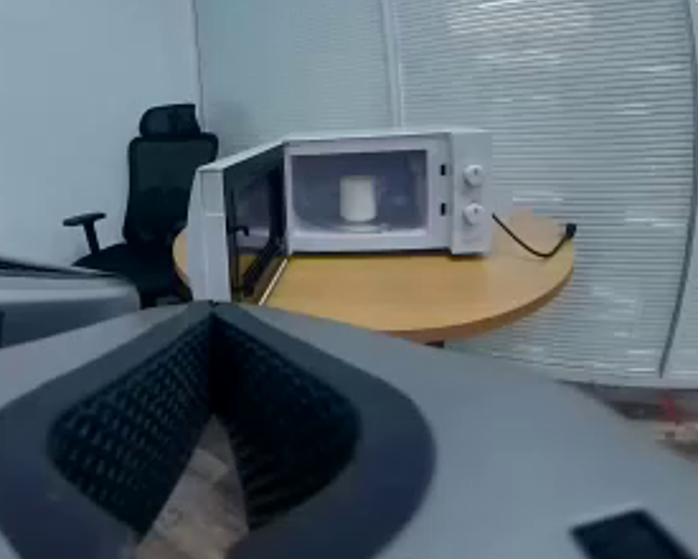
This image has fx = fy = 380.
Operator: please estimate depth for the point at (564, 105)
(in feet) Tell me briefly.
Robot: Somewhere near 4.2 ft.
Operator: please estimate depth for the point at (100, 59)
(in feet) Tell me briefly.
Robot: Somewhere near 4.9 ft.
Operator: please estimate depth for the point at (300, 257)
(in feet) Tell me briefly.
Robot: Somewhere near 3.0 ft.
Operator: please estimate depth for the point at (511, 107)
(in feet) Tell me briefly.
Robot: Somewhere near 4.5 ft.
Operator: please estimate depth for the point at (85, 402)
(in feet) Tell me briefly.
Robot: Somewhere near 0.2 ft.
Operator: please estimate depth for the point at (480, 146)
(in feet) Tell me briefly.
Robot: Somewhere near 2.5 ft.
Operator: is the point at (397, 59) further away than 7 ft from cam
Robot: No.
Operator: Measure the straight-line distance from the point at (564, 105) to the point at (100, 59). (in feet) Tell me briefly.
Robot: Around 7.1 ft.
